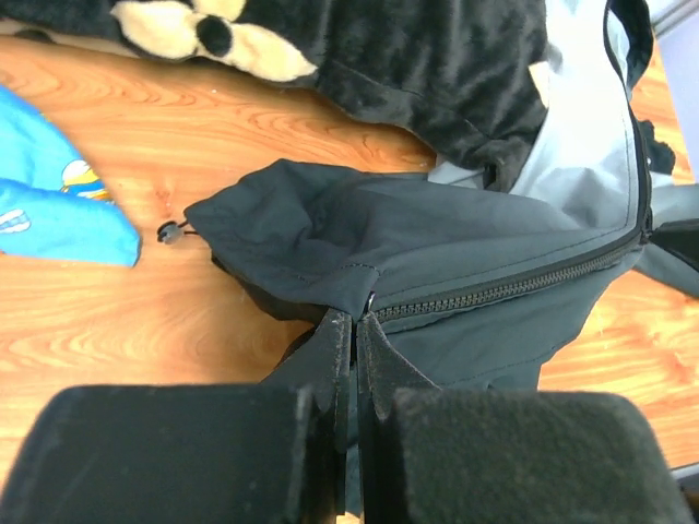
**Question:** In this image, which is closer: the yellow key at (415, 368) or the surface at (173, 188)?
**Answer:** can't see any yellow key

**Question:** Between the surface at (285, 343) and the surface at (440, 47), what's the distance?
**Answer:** 27.1 centimeters

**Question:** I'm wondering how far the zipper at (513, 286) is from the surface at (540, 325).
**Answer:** 6.1 centimeters

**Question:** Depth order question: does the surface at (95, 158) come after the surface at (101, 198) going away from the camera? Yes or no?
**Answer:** yes

